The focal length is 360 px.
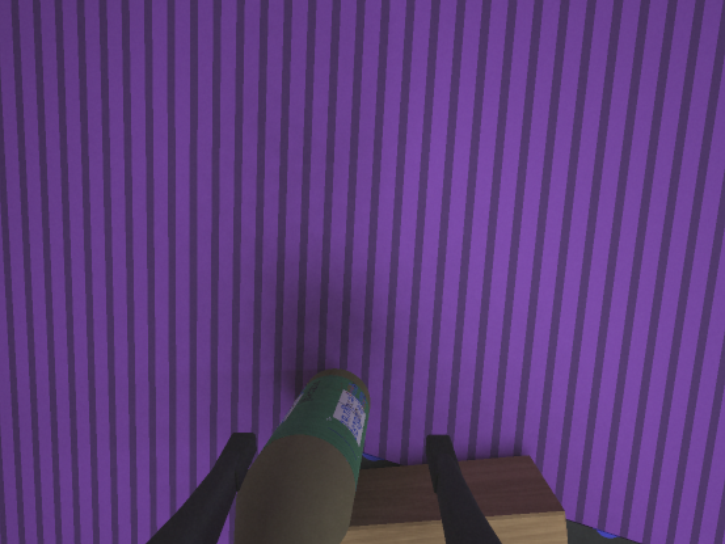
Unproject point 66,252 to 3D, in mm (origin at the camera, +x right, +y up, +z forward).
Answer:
(-234, 15, 293)

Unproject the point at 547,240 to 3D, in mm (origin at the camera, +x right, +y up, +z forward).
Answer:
(134, 22, 255)

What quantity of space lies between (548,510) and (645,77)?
0.947ft

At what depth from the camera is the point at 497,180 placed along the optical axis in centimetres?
25.6

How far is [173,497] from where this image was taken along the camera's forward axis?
0.30 meters

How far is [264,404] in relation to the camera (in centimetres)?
28.5

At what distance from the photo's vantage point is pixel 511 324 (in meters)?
0.26

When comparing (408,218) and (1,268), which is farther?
(1,268)

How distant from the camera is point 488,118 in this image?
25.4cm

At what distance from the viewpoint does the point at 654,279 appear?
0.25 metres

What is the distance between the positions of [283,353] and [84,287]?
16.8 cm

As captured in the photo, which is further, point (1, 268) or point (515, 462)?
point (1, 268)

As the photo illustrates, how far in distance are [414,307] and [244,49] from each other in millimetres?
225

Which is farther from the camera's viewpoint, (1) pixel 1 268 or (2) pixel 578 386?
(1) pixel 1 268

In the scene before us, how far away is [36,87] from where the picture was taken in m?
0.29

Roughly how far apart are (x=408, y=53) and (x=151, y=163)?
20.6 centimetres

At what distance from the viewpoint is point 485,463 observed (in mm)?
261
